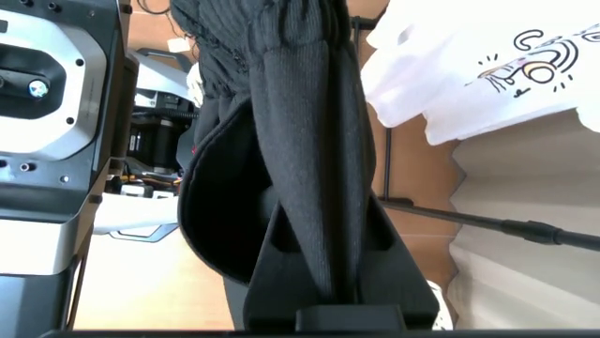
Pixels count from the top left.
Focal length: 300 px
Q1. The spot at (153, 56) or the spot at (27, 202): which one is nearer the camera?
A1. spot at (27, 202)

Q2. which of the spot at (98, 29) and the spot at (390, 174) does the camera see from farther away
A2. spot at (390, 174)

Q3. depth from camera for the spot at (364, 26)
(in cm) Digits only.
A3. 136.8

